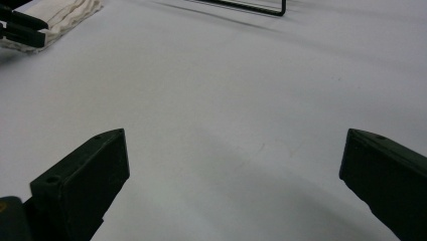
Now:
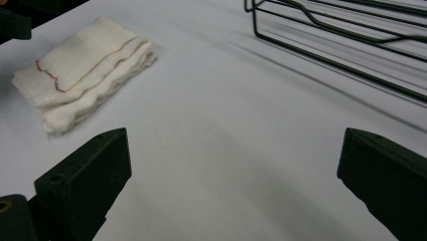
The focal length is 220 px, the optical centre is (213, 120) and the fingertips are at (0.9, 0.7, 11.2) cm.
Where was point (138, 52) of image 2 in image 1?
[87, 1]
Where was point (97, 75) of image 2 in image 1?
[58, 18]
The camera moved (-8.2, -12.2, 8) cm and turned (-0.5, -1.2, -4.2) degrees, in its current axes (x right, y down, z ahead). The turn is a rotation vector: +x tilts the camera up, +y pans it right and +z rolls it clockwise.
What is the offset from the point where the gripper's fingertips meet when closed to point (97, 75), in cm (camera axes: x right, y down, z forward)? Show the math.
Match in image 1: (58, 18)
Lens distortion: small
Without the rotation = (58, 18) rotated by (0.5, 1.2, 4.2) degrees = (72, 6)
Parallax in y = 6 - 75 = -69 px
Pixels from centre = 6 - 120 = -114 px
Depth = (focal length * move down - pixels from centre * move ahead) / parallax = (220 * (-12.2) - (-114) * 8) / (-69) = (-2684 - (-912)) / (-69) = -1772 / (-69) = 25.7 cm
Right of the camera ~ -13.7 cm
Down from the camera ~ -5.3 cm
Offset = (right, down, depth) - fingertips = (-13.7, -5.3, 25.7) - (0.9, 0.7, 11.2) = (-14.6, -6.0, 14.5) cm
Between the fingers? no
